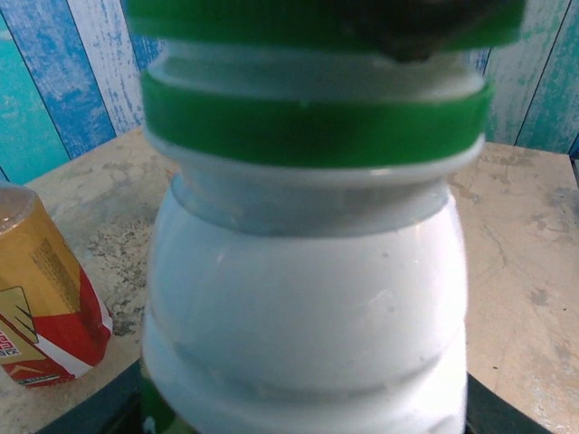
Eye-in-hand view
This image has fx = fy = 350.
Compute the depth of point 36,232 in camera coordinates. 21.4 centimetres
What's the length of the vector from point 263,81 to the white bottle at 303,308? 2.7 centimetres
Depth of the white bottle at 303,308 from the viewer? 4.0 centimetres
Guess how far point 502,289 is from the lens. 33.0 centimetres
What distance is point 35,363 from the camera at? 24.4 centimetres
